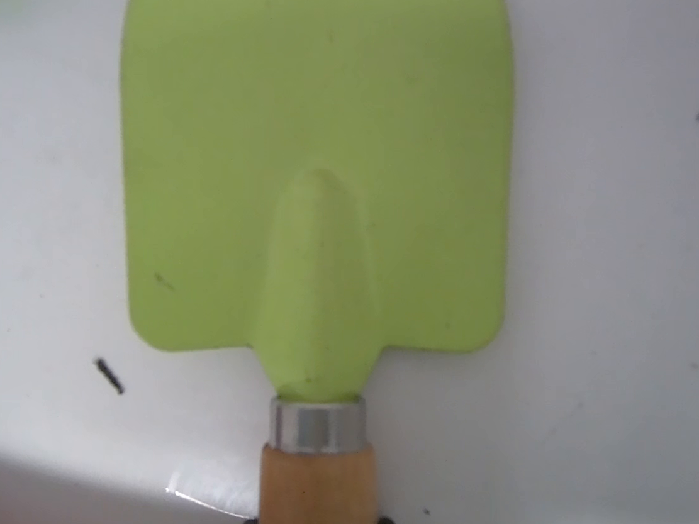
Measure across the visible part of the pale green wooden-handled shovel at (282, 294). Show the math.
Physical size ≈ 7.2 cm
Edge pixels: (129, 294), (503, 294)
Apparent size = 503 − 129 = 374 px
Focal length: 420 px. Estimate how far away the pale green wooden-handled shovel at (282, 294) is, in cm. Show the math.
Distance from the camera = focal length × physical size / apparent size = 420 × 7.2 / 374 = 8.1 cm
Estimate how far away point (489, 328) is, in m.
0.08
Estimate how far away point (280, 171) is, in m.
0.08
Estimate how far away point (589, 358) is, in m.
0.08
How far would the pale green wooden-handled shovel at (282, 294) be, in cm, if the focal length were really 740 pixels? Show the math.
Distance from the camera = focal length × physical size / apparent size = 740 × 7.2 / 374 = 14.2 cm
